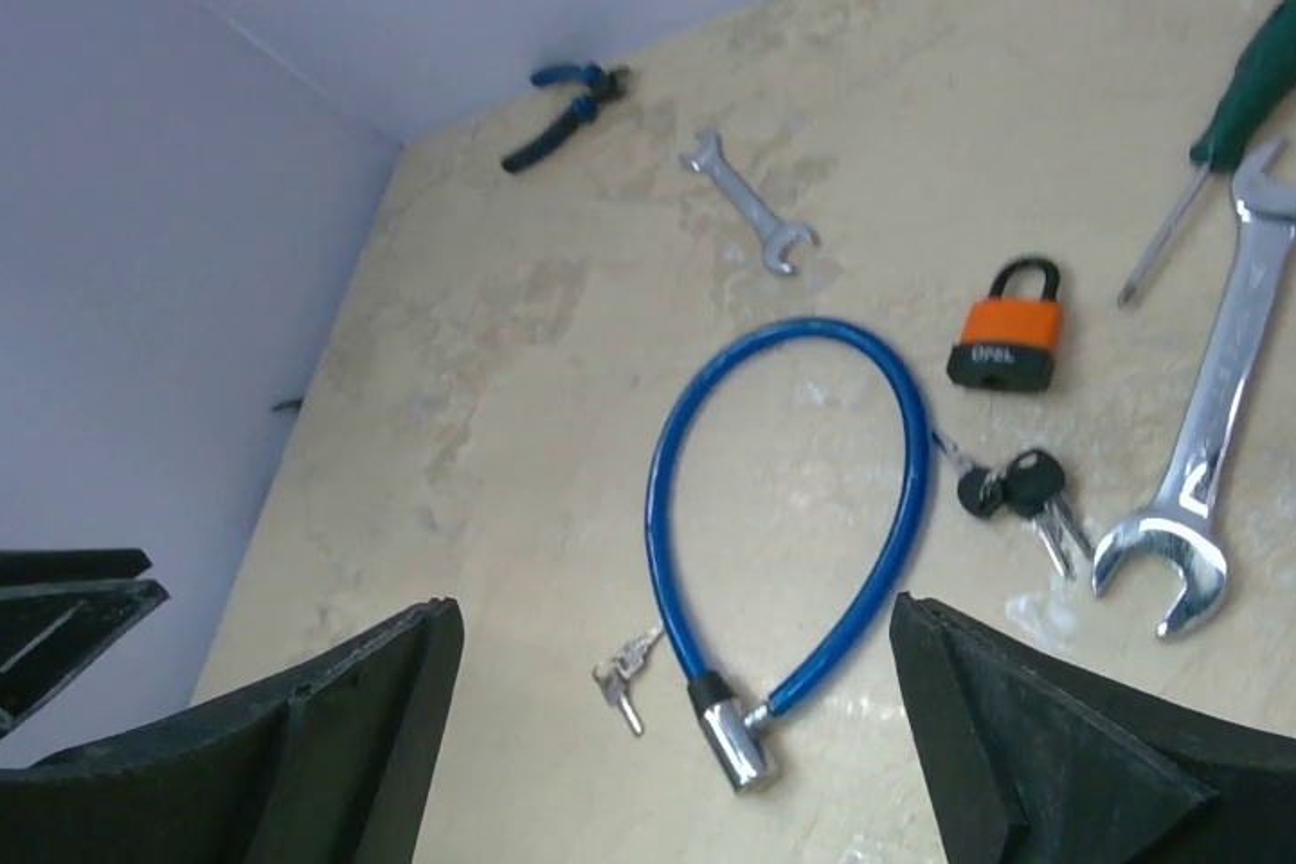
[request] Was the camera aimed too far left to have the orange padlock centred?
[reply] yes
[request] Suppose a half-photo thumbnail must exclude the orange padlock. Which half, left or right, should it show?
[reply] left
